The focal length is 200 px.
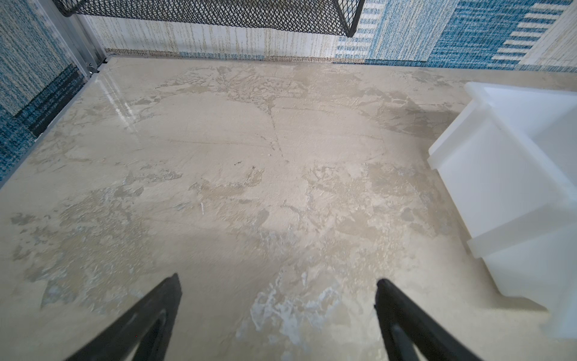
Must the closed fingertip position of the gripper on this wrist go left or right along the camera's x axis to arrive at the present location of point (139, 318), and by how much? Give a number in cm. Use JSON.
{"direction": "left", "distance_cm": 4.7}

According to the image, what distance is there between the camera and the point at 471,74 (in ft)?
1.220

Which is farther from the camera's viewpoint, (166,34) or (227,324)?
(166,34)

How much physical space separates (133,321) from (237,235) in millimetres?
107

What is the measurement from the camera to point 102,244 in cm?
16.3

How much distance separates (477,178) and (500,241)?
0.051 metres

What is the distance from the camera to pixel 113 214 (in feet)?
0.583

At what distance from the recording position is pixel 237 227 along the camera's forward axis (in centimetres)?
17.7

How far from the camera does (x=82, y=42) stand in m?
0.337

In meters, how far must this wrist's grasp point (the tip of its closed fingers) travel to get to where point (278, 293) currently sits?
0.065

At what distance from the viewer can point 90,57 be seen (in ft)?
1.143

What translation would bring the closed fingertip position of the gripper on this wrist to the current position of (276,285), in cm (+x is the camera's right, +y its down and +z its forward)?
(0.0, 2.8, 6.0)

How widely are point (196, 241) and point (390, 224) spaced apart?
0.175m

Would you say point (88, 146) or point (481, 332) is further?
point (88, 146)

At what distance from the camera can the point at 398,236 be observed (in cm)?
18.2

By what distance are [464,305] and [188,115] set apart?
0.321m

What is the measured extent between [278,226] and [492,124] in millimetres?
191

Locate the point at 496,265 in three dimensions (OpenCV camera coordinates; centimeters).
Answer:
(17.2, 6.6, 15.8)

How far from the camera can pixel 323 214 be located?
19.0 centimetres

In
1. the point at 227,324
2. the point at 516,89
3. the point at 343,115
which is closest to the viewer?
the point at 227,324

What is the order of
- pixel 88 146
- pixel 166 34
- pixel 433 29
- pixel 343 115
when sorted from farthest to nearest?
1. pixel 433 29
2. pixel 166 34
3. pixel 343 115
4. pixel 88 146

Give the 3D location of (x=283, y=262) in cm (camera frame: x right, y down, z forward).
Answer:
(0.4, 6.7, 16.4)

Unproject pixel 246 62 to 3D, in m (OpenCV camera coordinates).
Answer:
(-0.053, -0.179, 0.347)

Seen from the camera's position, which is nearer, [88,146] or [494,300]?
[494,300]

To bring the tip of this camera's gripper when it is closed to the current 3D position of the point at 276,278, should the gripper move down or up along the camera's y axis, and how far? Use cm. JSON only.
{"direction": "down", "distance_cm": 2.4}

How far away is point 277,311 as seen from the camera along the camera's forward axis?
0.144m

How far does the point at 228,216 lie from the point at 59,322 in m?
0.125
